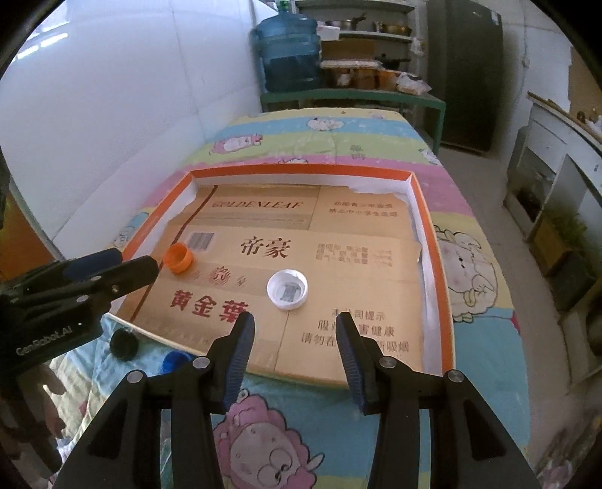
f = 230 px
Let me check the distance from the orange cap near (179, 257) to the white cap near (286, 288). I need it in mm. Answer in JSON.

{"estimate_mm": 119}

Let me check the distance from pixel (371, 123) to pixel (293, 154). I need it in mm. Answer in JSON.

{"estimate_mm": 249}

Let me check the distance from pixel (242, 144) to pixel (334, 128). I need it in mm. Answer in JSON.

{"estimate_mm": 199}

Let me check the distance from pixel (412, 234) to pixel (267, 418). I need it in mm. Answer in JSON.

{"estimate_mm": 202}

Please report the distance between the lens and the white cap near (286, 288). I need it in mm. Answer in JSON.

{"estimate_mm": 182}

Is it pixel (267, 418) or the orange cap near (179, 257) that's farther from the camera? Answer in JSON.

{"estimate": "orange cap near (179, 257)"}

What is the distance between the camera and pixel (371, 123) (mm)? Answer in JSON.

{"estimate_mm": 461}

